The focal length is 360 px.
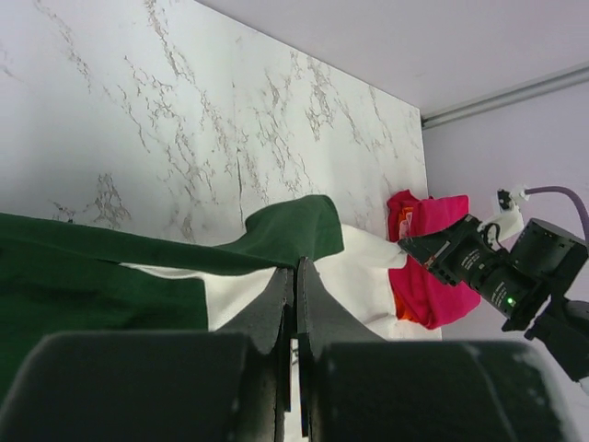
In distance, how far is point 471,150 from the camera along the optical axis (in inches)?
32.01

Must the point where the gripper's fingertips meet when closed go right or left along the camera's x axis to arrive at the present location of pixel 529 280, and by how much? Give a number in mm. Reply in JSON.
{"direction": "right", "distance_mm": 272}

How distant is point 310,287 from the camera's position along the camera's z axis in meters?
0.112

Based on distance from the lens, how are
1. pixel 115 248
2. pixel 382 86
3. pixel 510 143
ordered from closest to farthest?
pixel 115 248, pixel 382 86, pixel 510 143

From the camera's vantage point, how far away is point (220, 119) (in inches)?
16.95

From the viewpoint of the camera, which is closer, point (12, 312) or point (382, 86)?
point (12, 312)

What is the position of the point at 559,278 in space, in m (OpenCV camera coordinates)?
(0.290, 0.063, 0.399)

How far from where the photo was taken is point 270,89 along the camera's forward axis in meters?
0.494

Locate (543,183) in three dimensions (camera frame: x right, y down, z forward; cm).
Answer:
(48.9, -7.8, 71.5)

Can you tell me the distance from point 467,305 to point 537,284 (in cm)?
29.1

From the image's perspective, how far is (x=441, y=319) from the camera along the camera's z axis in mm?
620

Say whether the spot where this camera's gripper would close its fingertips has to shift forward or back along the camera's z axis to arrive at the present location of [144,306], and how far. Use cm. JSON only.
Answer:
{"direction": "forward", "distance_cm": 17.8}

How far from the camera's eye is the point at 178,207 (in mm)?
381

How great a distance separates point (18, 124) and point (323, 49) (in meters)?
0.417

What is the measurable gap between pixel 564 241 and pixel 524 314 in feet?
0.317

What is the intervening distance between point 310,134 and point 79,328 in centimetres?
38.9

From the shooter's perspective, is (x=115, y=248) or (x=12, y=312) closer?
(x=115, y=248)

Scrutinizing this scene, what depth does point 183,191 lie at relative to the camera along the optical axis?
0.387 m

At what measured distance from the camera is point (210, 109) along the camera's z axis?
0.421 m

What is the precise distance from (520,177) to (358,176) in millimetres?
379

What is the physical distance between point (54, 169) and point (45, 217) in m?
0.042

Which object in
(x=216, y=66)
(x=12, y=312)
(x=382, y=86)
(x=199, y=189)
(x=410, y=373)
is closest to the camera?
(x=410, y=373)

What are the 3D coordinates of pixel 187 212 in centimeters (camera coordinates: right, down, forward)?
(-12.1, -1.1, 38.7)

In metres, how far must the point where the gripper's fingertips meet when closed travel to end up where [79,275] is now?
0.232

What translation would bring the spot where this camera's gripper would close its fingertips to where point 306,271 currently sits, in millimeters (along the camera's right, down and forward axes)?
(4, -1, -19)

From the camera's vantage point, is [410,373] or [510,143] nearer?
[410,373]

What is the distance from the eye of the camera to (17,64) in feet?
0.960
